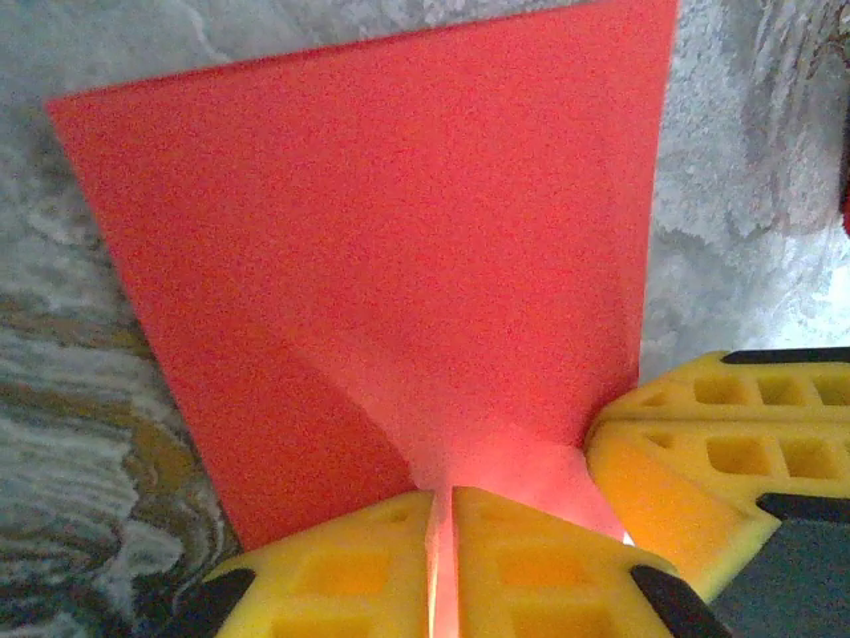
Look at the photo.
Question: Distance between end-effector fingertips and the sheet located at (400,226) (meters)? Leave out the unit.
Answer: 0.054

